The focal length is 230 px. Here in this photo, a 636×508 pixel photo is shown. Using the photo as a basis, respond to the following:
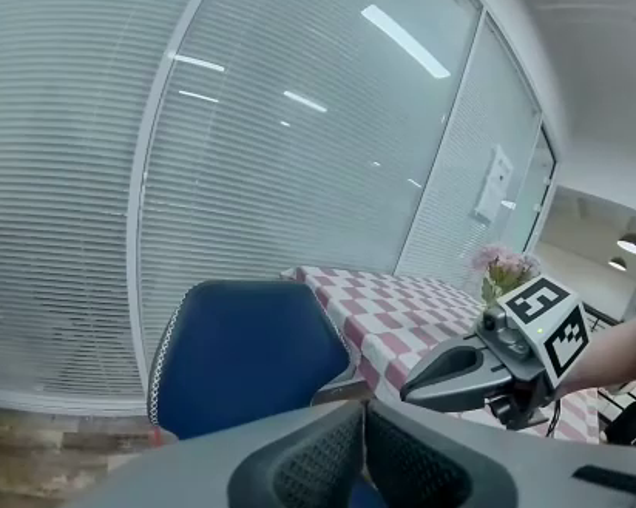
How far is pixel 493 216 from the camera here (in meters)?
1.44

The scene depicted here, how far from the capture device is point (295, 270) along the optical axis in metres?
0.92

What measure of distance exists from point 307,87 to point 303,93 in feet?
0.09

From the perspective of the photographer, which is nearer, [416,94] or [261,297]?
[261,297]

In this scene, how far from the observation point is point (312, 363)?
57.0 centimetres

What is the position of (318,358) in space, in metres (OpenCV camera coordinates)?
(-0.005, 0.274, 0.573)

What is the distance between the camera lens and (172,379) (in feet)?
1.19

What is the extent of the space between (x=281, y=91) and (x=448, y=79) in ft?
2.79

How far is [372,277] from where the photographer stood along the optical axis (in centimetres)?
104.4

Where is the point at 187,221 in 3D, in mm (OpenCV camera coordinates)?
(-426, -111, 743)

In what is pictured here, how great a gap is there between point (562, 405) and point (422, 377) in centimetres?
59.2

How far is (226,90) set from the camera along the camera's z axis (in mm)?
657

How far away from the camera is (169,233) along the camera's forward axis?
28.69 inches

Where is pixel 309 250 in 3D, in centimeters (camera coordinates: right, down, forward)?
(-3.5, -1.3, 96.0)

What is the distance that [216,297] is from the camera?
0.45 metres

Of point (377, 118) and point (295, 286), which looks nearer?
point (295, 286)

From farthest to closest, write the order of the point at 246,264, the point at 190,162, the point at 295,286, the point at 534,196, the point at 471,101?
the point at 534,196 → the point at 471,101 → the point at 246,264 → the point at 190,162 → the point at 295,286

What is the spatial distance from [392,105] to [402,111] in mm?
55

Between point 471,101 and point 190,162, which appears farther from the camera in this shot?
point 471,101

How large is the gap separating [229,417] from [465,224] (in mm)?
1575

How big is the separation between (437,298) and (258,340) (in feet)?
2.74

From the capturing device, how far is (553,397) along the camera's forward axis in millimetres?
135

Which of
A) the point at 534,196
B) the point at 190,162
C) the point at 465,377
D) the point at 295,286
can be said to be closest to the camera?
the point at 465,377
